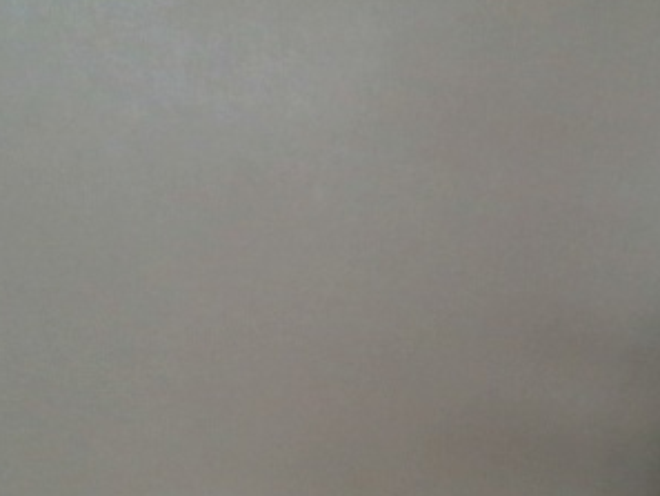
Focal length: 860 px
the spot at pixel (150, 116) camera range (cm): 64.1
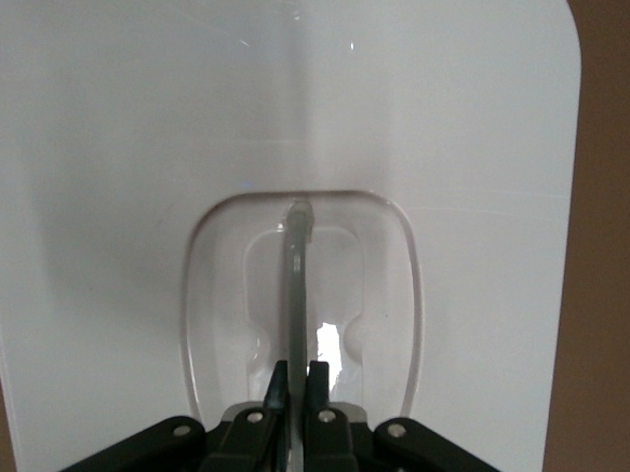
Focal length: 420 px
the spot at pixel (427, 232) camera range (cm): 20.7
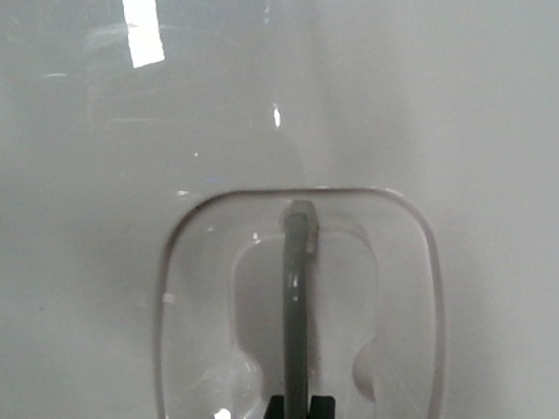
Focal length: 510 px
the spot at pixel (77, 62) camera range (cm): 29.3
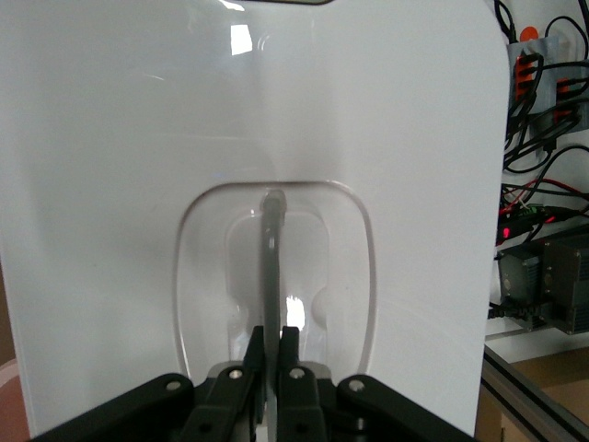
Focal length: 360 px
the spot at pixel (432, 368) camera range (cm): 17.9
